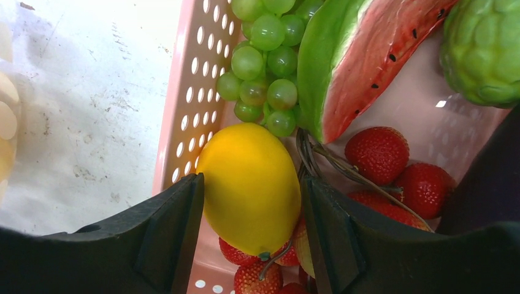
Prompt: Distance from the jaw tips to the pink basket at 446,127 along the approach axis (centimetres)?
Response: 4.9

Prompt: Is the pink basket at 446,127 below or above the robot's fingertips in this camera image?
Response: above

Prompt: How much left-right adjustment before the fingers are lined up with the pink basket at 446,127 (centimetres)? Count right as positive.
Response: 13.8

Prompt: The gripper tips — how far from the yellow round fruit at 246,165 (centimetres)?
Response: 1.1

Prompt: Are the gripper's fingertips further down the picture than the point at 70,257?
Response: no

